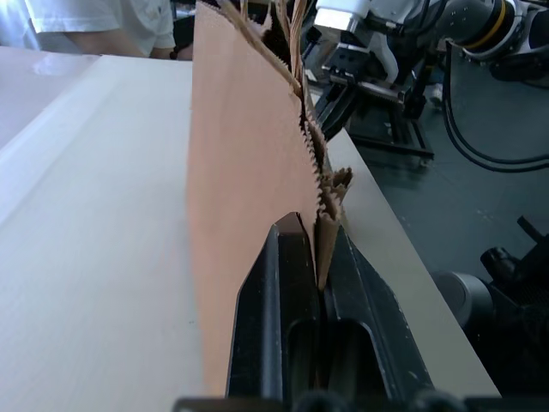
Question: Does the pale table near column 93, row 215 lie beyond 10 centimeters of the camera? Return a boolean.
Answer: true

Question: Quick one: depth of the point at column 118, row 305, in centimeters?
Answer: 20.9 centimeters

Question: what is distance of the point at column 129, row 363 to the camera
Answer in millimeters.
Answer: 182 millimeters

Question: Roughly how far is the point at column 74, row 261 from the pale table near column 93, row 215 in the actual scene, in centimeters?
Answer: 4.7 centimeters

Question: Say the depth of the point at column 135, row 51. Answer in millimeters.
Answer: 863 millimeters

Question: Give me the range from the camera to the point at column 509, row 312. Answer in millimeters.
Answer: 413 millimeters

